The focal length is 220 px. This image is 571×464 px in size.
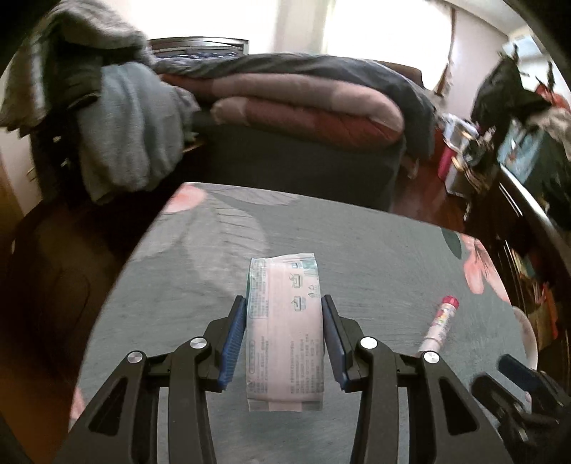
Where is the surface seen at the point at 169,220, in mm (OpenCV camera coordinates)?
(-144, -32, 252)

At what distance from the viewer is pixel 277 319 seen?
0.11 meters

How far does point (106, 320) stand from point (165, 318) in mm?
68

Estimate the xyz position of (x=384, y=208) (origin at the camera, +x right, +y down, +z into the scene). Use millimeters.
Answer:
(275, -97, 534)

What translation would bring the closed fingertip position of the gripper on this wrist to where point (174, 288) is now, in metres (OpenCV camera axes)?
(-0.103, 0.007, 0.059)

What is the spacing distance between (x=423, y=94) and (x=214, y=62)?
2.094ft

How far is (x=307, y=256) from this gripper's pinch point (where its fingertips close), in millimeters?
35

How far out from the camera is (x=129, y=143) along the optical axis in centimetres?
34.6

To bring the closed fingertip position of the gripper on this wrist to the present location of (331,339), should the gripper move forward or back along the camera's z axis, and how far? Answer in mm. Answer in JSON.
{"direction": "back", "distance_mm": 42}

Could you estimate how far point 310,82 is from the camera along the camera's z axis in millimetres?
421

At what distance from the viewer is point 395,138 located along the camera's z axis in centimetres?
40.5

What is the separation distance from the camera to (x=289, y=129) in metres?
0.50

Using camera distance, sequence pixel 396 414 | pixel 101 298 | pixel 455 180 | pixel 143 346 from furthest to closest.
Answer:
pixel 455 180, pixel 101 298, pixel 143 346, pixel 396 414

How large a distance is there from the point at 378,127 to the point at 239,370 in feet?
1.64

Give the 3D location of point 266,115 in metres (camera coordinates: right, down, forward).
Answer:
(-0.041, -0.346, 0.506)

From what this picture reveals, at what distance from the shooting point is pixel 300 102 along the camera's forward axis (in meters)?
0.46

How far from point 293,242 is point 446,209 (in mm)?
1815

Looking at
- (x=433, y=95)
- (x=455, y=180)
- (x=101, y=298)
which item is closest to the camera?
(x=101, y=298)

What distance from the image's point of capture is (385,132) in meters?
0.40

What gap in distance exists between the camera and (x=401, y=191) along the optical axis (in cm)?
148.8

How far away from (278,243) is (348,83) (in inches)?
17.09

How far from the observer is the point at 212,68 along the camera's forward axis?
0.52m

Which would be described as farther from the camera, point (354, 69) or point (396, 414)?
point (354, 69)

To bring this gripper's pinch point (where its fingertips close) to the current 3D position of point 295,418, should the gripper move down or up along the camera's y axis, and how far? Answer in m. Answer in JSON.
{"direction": "down", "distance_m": 0.093}

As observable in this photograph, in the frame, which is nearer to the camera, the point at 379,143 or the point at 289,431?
the point at 289,431

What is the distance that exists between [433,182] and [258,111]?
206.9 centimetres

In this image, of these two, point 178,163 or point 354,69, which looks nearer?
point 354,69
